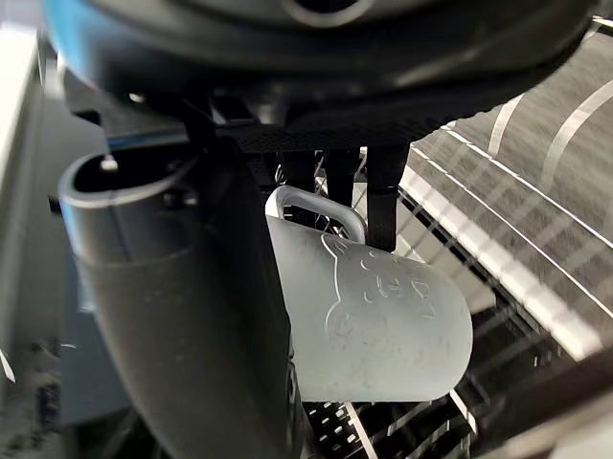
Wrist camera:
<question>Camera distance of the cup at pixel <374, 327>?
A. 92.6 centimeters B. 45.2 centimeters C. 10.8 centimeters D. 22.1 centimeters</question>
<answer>C.</answer>
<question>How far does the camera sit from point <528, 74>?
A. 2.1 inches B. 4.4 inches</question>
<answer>A.</answer>
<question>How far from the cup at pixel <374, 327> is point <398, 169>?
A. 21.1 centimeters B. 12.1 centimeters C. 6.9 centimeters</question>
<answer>C.</answer>
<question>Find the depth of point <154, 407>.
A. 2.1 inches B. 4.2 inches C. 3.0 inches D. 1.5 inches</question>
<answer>A.</answer>
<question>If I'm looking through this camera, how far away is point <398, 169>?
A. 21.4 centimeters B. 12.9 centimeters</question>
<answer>B.</answer>
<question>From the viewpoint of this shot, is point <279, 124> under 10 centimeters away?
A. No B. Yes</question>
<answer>B.</answer>
